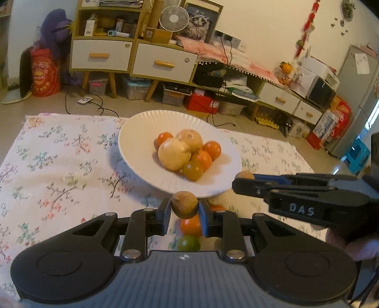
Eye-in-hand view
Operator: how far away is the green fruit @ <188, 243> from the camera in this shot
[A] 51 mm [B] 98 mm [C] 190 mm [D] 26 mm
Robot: C
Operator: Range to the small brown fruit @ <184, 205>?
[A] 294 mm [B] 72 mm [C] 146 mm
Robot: C
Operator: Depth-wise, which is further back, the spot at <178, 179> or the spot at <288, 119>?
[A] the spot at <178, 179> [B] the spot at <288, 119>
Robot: B
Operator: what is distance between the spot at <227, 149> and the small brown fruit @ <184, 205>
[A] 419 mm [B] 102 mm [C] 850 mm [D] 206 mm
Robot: D
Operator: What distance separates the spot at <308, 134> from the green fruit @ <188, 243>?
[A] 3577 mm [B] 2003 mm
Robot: B
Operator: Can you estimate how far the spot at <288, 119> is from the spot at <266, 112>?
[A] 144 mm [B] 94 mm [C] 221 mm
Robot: C
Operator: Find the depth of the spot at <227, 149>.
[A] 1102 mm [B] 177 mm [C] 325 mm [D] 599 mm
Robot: C
